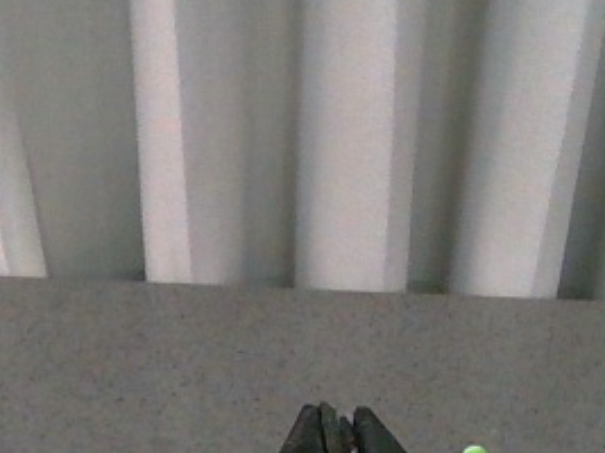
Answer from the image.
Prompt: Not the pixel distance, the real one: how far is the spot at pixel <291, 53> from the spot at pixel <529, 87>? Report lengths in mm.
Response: Measured point to point, the spot at pixel <291, 53> and the spot at pixel <529, 87> are 152 millimeters apart.

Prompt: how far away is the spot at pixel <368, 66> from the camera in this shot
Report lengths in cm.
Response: Looking through the camera, the spot at pixel <368, 66> is about 55.5 centimeters away.

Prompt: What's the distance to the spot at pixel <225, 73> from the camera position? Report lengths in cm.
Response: The depth of the spot at pixel <225, 73> is 57.6 centimeters.

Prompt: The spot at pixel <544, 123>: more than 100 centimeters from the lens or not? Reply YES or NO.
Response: NO.

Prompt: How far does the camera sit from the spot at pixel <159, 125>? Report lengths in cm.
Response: From where the picture was taken, the spot at pixel <159, 125> is about 57.7 centimeters away.

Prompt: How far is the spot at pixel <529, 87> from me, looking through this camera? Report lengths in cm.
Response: The range from the camera to the spot at pixel <529, 87> is 56.7 centimeters.

